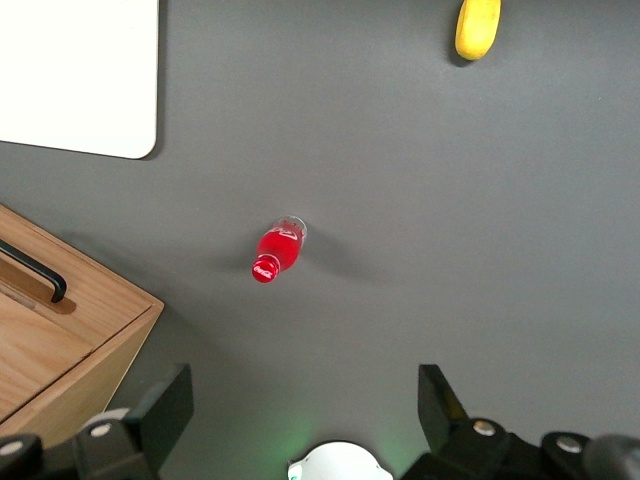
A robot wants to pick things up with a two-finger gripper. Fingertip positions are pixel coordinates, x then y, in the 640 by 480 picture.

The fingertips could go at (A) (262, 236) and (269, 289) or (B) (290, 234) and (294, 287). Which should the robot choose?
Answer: A

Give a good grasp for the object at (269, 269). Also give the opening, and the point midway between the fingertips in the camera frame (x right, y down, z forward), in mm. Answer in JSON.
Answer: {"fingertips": [[250, 253], [287, 273]], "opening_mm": 50, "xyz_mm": [-65, 27, 447]}

